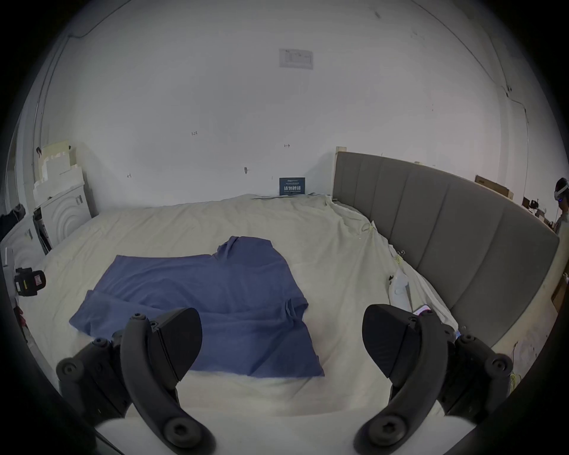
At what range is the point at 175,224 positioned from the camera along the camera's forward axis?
703 millimetres

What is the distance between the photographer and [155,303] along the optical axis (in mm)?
309

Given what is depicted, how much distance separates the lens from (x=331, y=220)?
683 mm

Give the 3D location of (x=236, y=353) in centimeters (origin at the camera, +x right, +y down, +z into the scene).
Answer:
(-8.6, 22.4, 23.9)

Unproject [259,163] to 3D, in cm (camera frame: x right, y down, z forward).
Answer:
(-16.5, -41.8, 104.2)

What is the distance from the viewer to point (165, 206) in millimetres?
962

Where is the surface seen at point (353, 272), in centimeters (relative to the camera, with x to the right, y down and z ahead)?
(18.3, 11.9, 41.4)

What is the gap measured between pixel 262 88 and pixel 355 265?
3.611ft

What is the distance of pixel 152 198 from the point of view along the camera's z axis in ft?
3.347

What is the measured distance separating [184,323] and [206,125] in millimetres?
1164

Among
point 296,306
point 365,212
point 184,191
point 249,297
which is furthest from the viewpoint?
point 184,191

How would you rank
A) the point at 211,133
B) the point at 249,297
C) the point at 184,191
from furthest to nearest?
the point at 184,191
the point at 211,133
the point at 249,297

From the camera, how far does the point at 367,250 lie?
48.4 centimetres

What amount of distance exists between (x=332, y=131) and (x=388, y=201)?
0.736 metres

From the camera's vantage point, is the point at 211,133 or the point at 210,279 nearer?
the point at 210,279

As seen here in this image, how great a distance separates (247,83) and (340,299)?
1.209 m

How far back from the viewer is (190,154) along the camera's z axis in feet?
3.093

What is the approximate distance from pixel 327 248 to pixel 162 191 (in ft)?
3.928

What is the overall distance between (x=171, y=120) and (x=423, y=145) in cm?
202.3

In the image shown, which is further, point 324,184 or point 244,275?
point 324,184

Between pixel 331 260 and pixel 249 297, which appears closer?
pixel 249 297

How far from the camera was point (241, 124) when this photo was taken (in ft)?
2.992

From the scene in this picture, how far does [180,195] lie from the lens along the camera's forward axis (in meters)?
1.054
